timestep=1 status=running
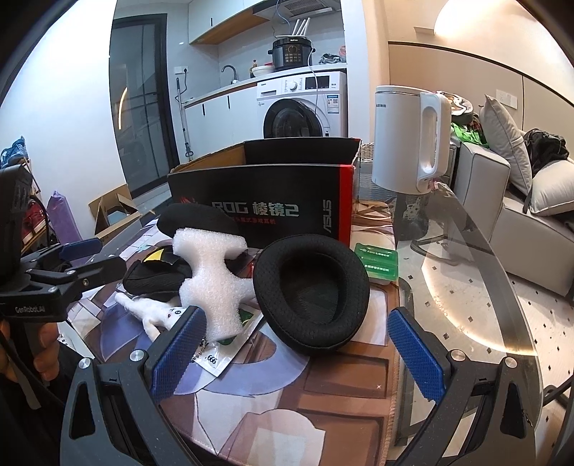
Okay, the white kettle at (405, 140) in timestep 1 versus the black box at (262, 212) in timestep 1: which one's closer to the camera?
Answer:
The black box.
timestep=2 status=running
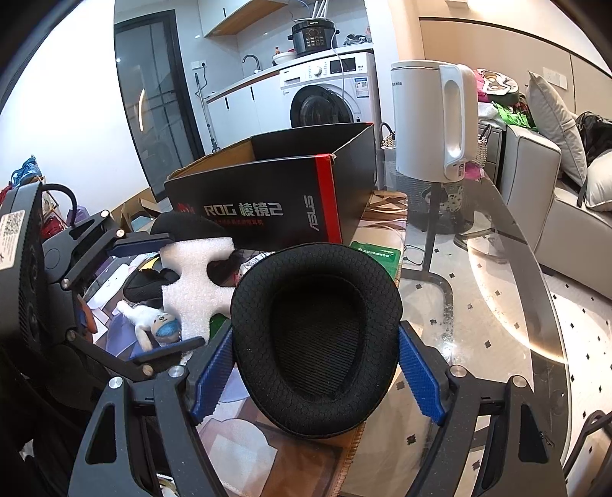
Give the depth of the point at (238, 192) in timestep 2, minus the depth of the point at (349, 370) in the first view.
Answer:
7.9 cm.
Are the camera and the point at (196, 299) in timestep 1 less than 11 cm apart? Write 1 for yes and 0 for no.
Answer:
0
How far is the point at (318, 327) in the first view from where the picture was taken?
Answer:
Approximately 14.3 cm.
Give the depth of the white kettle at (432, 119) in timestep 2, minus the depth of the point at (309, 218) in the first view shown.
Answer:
7.1 cm.
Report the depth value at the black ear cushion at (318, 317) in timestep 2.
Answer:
Approximately 12.6 cm.
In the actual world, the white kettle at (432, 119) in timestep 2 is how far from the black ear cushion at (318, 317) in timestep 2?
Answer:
Approximately 37.1 cm.
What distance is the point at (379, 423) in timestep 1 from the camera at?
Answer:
Approximately 10.5 cm.
